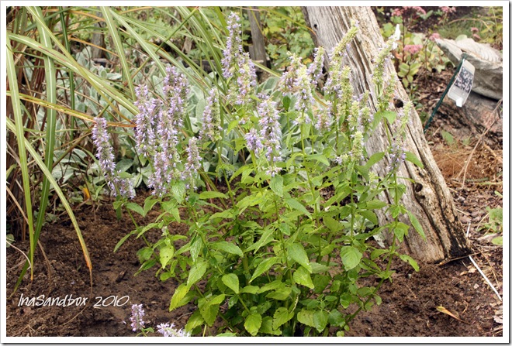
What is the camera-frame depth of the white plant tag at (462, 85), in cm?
406.2
